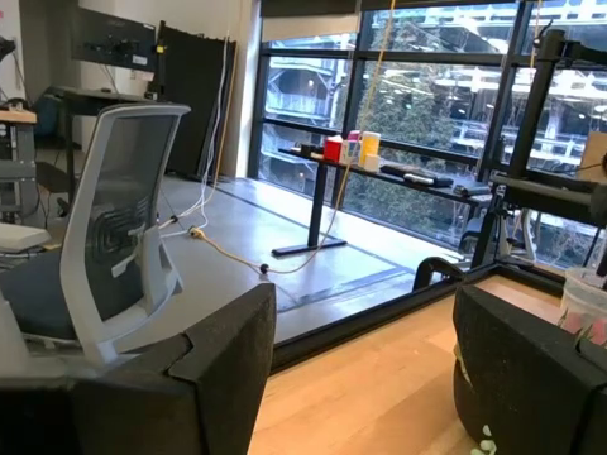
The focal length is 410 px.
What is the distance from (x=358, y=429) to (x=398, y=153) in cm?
318.9

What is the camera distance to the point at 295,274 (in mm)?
2608

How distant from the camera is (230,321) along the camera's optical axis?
8.2cm

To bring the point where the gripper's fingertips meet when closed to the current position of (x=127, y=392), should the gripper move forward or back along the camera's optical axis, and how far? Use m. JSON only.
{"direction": "back", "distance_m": 0.065}

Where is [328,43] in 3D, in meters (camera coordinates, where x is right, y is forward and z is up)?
(0.230, 3.753, 1.687)

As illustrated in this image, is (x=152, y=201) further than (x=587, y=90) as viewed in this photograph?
No

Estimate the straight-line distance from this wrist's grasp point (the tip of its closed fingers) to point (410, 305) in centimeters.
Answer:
47.9

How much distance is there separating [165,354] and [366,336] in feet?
1.459

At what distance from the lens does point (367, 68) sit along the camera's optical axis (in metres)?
3.506

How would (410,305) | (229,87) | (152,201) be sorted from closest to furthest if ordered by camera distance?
(410,305), (152,201), (229,87)

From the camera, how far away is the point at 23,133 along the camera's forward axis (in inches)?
88.95

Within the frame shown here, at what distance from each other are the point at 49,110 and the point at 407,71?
2628 millimetres

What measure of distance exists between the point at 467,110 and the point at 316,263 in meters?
1.588

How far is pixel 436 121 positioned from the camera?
3.121m

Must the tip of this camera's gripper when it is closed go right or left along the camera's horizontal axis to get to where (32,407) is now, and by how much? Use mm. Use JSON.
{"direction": "left", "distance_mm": 41}

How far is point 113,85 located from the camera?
3.056 m

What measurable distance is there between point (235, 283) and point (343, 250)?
40.16 inches

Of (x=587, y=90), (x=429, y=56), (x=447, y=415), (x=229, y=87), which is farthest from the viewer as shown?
(x=229, y=87)

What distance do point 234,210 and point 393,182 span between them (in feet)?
6.544

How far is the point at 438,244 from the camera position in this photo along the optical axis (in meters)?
3.260

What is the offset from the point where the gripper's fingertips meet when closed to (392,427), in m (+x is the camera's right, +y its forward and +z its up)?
(0.059, 0.237, -0.153)

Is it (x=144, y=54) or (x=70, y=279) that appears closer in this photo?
(x=70, y=279)

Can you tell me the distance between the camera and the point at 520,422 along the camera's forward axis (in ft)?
0.240

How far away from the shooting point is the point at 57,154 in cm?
304.1

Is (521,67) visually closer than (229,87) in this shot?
Yes

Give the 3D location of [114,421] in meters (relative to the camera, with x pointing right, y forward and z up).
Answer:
(-0.019, 0.042, -0.020)

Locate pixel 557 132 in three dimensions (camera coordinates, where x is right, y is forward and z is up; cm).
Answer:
(171.2, 264.3, 64.5)
